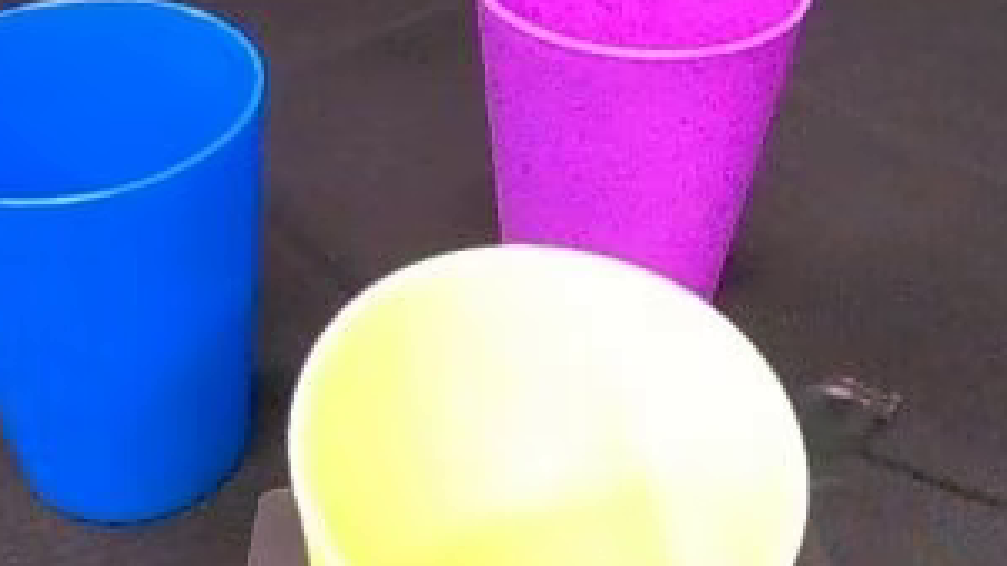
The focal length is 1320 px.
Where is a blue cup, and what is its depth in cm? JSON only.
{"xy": [88, 246], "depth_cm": 19.3}
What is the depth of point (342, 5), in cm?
41.0
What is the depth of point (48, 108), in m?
0.24
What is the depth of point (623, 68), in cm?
22.5
